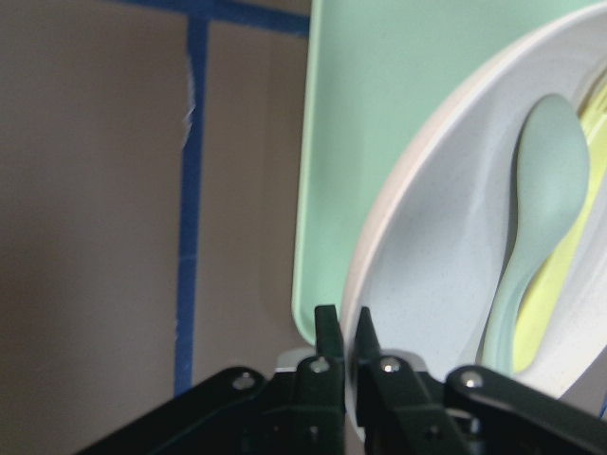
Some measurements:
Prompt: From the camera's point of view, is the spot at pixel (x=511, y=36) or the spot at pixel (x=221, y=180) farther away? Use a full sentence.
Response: Between the spot at pixel (x=221, y=180) and the spot at pixel (x=511, y=36), the greater distance from the camera belongs to the spot at pixel (x=511, y=36).

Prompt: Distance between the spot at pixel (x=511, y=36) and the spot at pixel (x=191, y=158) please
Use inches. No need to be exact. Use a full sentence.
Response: Measured in 3D, the distance from the spot at pixel (x=511, y=36) to the spot at pixel (x=191, y=158) is 9 inches.

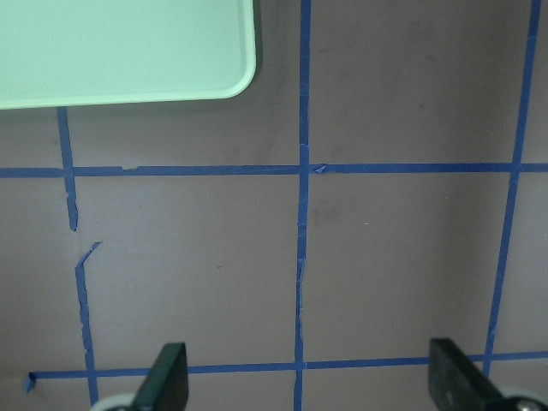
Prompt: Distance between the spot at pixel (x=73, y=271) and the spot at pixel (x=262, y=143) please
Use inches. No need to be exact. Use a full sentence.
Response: Measured in 3D, the distance from the spot at pixel (x=73, y=271) to the spot at pixel (x=262, y=143) is 10 inches.

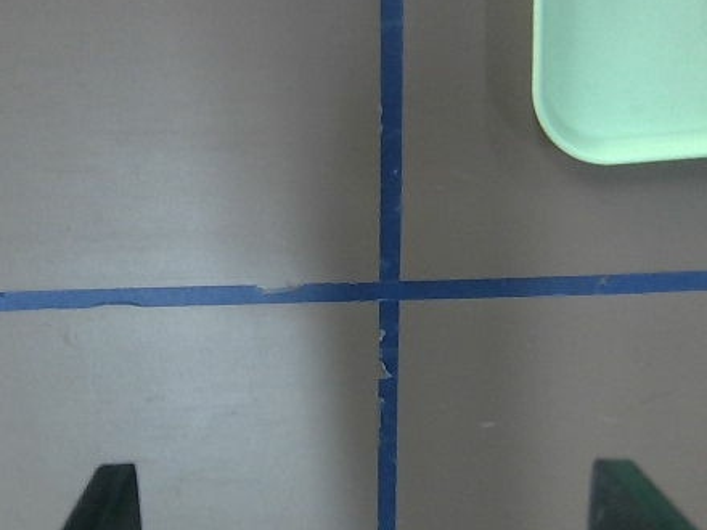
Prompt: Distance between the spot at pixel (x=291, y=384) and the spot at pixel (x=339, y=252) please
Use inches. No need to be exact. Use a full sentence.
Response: Measured in 3D, the distance from the spot at pixel (x=291, y=384) to the spot at pixel (x=339, y=252) is 3 inches.

